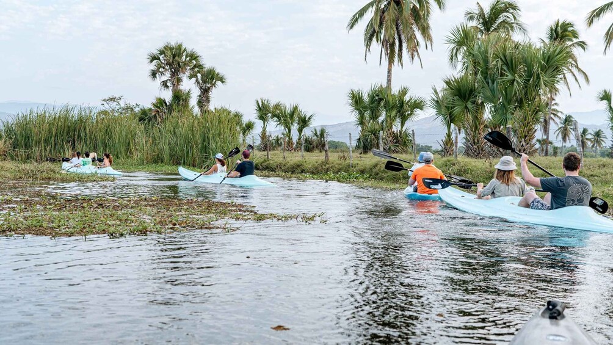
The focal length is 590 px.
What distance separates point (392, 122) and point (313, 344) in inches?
1053

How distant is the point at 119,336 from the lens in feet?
13.6

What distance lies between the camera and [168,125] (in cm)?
2970

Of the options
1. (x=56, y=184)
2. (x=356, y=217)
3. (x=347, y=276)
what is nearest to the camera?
(x=347, y=276)

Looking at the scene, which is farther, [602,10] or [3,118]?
[3,118]

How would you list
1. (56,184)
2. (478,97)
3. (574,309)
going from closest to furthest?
(574,309) < (56,184) < (478,97)

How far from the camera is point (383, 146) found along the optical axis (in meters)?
29.2

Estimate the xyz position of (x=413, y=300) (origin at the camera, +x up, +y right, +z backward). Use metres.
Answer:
(-1.12, 0.94, -5.19)

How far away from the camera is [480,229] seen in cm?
970

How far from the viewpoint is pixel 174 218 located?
10.0 m

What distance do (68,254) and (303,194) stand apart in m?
9.67

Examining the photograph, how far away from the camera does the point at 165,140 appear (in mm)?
29781

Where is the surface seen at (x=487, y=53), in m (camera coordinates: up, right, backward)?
(4.42, 6.72, -21.89)

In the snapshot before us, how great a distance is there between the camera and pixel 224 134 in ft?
85.8

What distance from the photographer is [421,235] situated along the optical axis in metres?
9.02

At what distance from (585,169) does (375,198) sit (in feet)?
24.6

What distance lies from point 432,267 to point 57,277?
3964mm

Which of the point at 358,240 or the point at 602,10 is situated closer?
the point at 358,240

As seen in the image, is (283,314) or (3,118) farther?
(3,118)

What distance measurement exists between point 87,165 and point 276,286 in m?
21.0

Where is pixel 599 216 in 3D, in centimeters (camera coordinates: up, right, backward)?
(-70, 467, -938)

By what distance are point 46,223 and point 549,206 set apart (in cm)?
823

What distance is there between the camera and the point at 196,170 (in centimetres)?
2655
